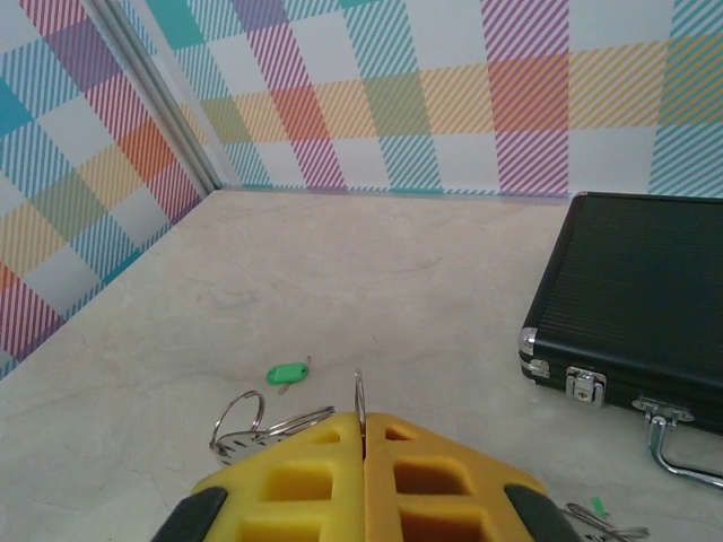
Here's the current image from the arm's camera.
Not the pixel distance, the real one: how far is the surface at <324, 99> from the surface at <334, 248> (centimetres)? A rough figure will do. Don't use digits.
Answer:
twenty-three centimetres
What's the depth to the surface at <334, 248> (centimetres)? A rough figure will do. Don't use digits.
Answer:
sixty-two centimetres
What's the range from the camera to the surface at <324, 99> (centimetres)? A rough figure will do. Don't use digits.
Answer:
sixty-six centimetres
